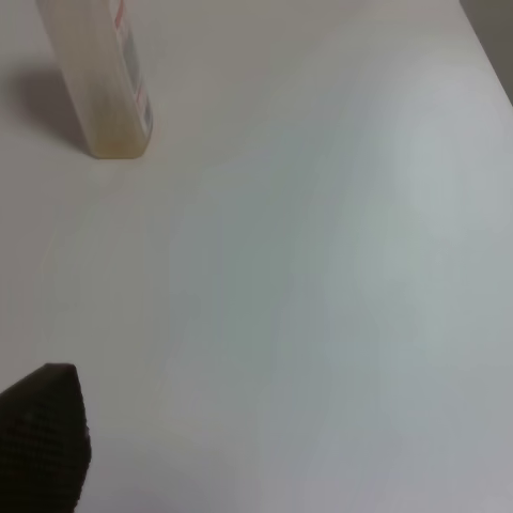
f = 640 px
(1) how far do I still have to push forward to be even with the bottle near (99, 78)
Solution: 13.4 inches ahead.
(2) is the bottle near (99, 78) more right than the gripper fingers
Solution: no
